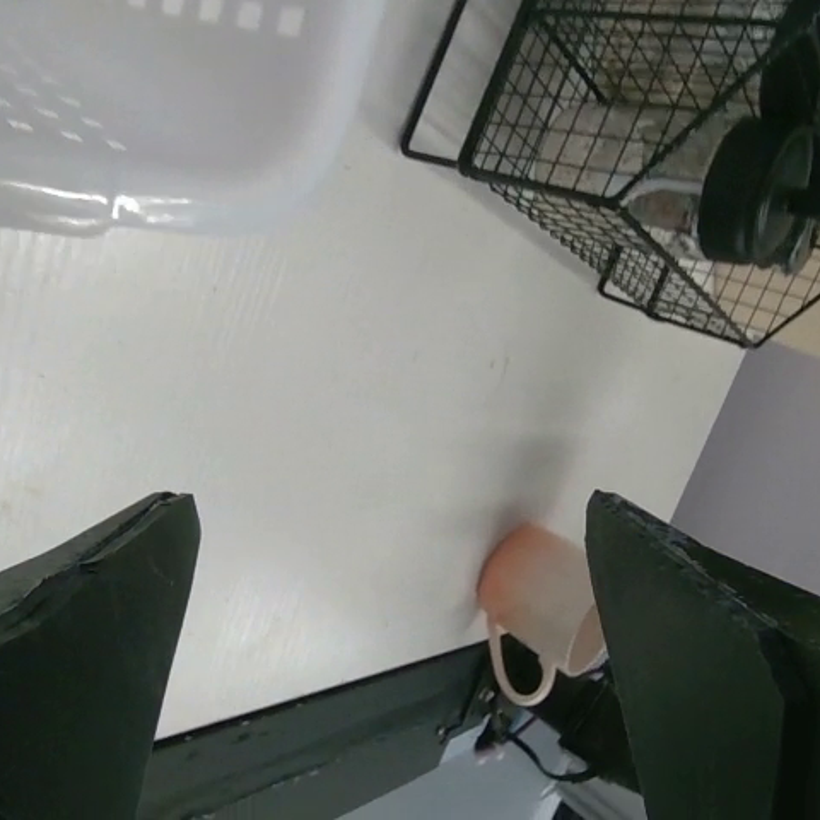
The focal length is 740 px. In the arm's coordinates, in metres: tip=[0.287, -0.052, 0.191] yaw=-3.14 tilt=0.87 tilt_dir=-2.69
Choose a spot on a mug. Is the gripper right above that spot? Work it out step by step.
Mug: pixel (533, 585)
Where the gripper would land: (29, 295)
Gap right in the picture ≈ 0.283 m
Gap up in the picture ≈ -0.296 m
Picture right, in the arm's axes = (cos(yaw), sin(yaw)) = (cos(-3.14), sin(-3.14)) = (-1.000, -0.002)
Picture up, in the arm's axes = (-sin(yaw), cos(yaw)) = (0.002, -1.000)
Move = gap right × picture right + gap up × picture up = 0.283 × (-1.000, -0.002) + (-0.296) × (0.002, -1.000) = (-0.284, 0.295) m
Target = tip + move = (0.287, -0.052) + (-0.284, 0.295) = (0.003, 0.243) m
Distance to move = √((-0.284)² + 0.295²) = 0.409 m
Lined up (within 0.02 m)? 0.409 ≥ 0.02, so no
